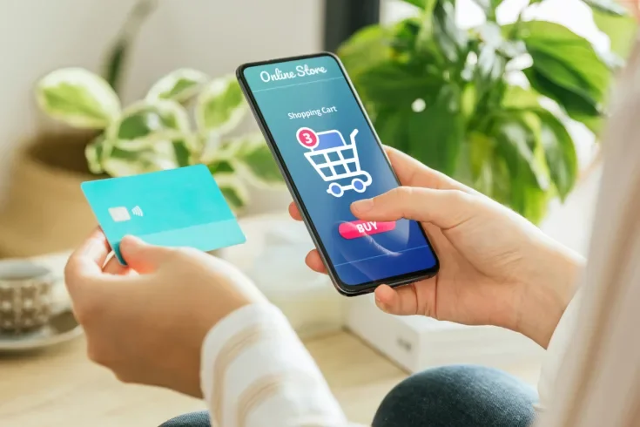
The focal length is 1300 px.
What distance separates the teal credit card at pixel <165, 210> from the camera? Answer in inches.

31.4

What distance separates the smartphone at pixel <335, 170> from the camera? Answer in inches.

31.3

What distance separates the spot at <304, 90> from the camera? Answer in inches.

31.9

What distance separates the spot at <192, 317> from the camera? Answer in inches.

25.1

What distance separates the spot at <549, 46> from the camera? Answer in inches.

40.9

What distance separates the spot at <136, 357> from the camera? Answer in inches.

26.0

